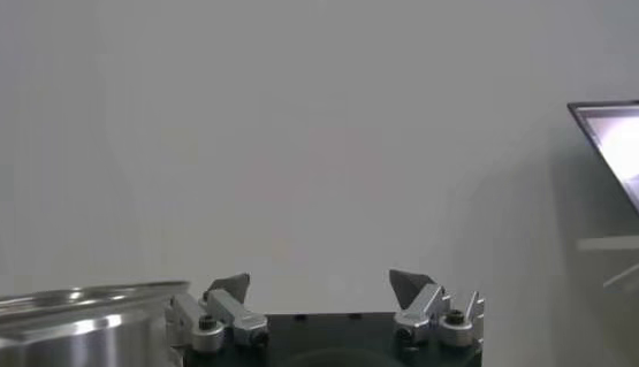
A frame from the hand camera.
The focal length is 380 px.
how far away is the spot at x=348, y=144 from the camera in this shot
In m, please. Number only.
0.688
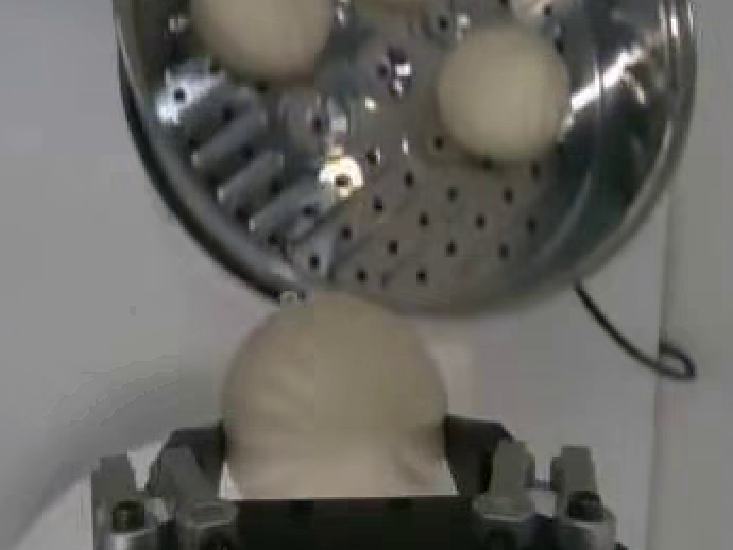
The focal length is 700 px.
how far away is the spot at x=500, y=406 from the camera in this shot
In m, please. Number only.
0.562
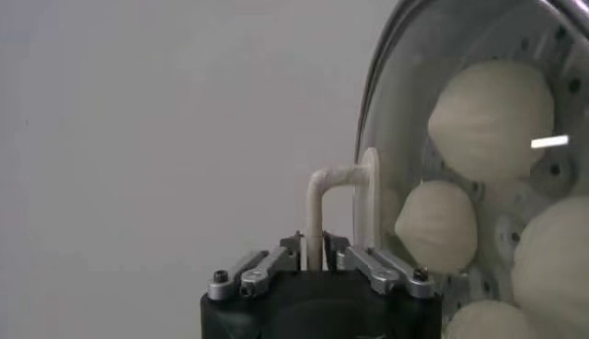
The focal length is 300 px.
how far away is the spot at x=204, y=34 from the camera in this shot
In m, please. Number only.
0.499
